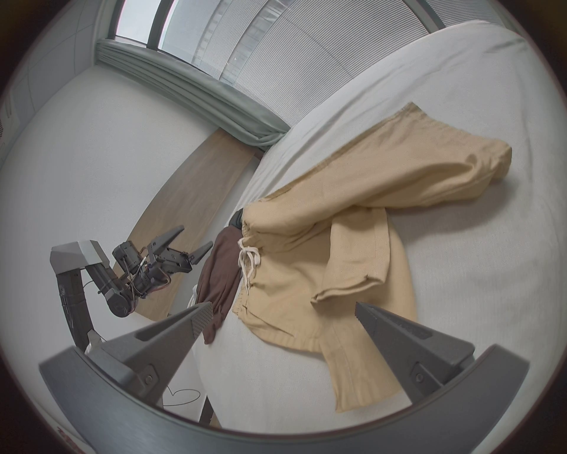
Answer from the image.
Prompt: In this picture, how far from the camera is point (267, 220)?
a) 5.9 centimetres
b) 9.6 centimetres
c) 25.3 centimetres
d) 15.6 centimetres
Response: c

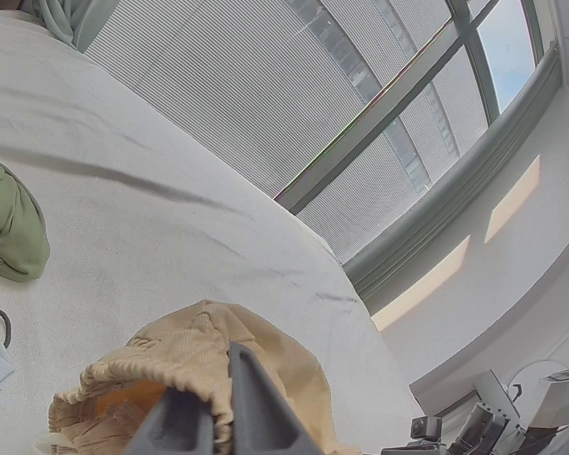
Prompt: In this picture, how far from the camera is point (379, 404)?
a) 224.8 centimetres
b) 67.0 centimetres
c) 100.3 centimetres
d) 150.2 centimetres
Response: b

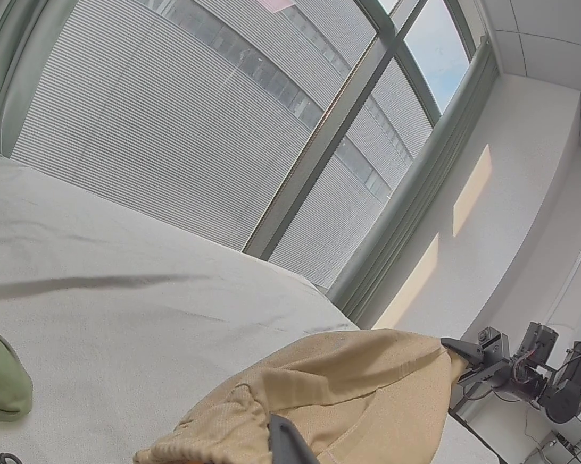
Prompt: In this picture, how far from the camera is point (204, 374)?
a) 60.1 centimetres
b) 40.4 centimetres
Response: b

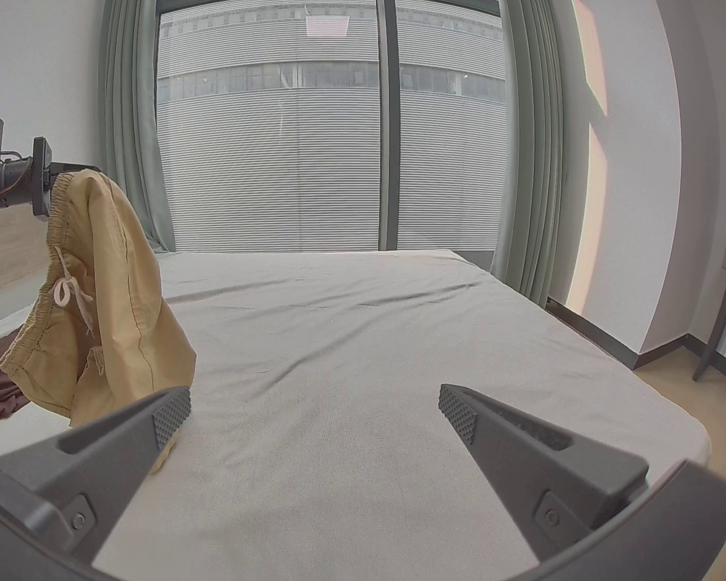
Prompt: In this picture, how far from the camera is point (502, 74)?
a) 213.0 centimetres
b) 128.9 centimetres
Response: b

